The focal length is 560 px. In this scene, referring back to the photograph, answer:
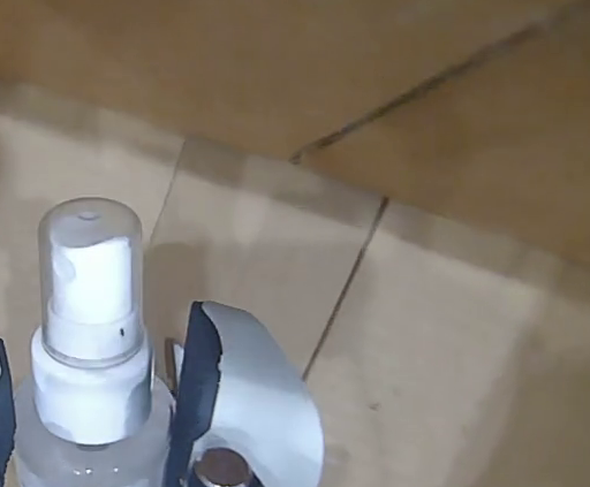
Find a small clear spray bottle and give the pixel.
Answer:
(88, 455)

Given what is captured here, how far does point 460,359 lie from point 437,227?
0.141 feet

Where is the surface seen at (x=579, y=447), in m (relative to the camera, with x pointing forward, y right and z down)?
(0.205, 0.093, 0.068)

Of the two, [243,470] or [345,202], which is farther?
[345,202]

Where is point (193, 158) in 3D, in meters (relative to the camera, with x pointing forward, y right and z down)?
(0.174, -0.031, -0.027)

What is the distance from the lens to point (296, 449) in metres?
0.095

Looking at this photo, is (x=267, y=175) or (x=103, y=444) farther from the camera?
(x=267, y=175)

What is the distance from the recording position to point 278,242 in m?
0.181

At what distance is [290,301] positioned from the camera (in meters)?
0.183

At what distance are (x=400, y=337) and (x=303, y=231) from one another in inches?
1.82

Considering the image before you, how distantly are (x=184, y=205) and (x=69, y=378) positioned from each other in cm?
8.8

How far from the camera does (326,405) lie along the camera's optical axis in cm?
18.8

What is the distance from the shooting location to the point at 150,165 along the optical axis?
171 millimetres

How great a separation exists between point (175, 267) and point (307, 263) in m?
0.041

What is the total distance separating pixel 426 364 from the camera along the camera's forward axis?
193 millimetres

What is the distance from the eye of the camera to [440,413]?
19.5 centimetres

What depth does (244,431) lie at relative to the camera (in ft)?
0.311

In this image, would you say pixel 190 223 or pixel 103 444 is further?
pixel 190 223
